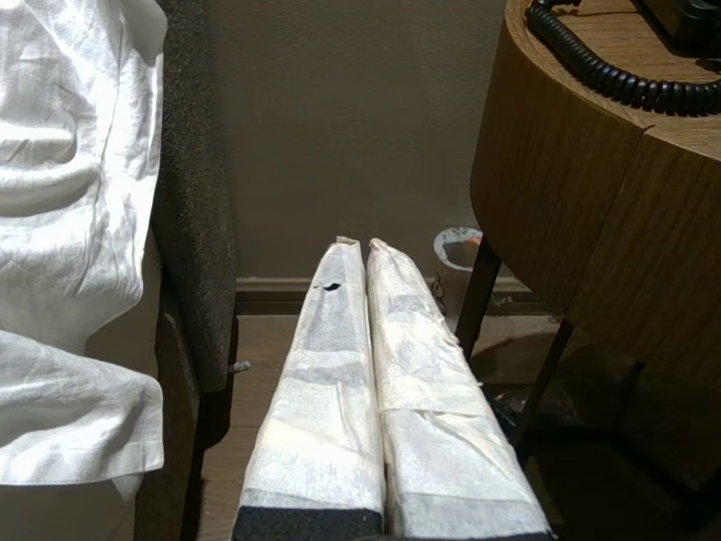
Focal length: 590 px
### Which of point (372, 71) and point (630, 41) is the camera farther from?
point (372, 71)

### what is distance of point (561, 214) to the camera
In centimeters, please.
~40.9 cm

### What depth would a depth sensor at the camera report for point (21, 500)? In centimeters, please.
~25.7 cm

### At what distance from the camera does point (49, 520) appear? In centimeters, please.
~28.0 cm

